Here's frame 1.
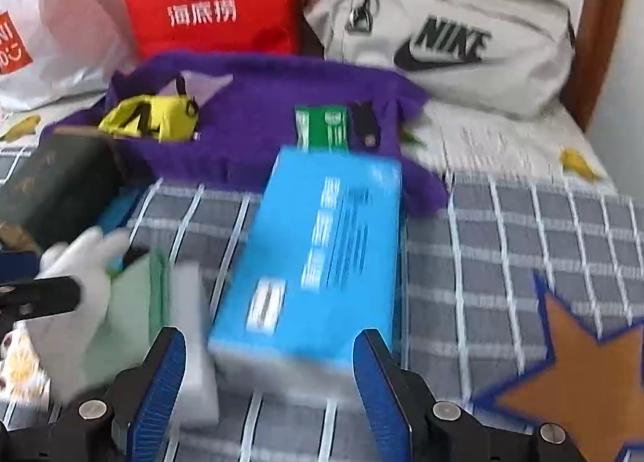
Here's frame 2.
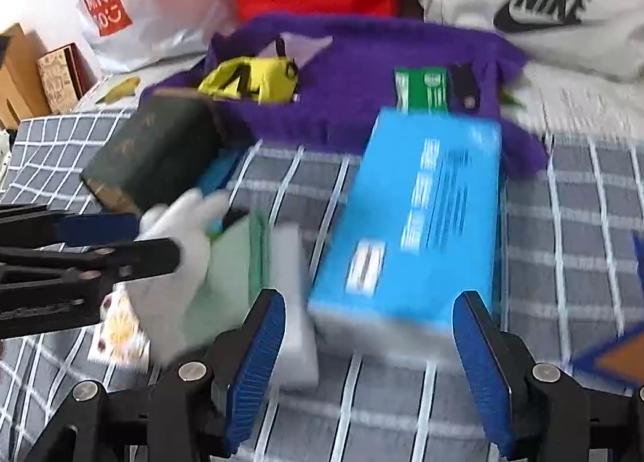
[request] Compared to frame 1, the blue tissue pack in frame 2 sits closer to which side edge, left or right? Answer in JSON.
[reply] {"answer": "right"}
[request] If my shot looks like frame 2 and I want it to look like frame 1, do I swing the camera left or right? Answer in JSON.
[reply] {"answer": "right"}
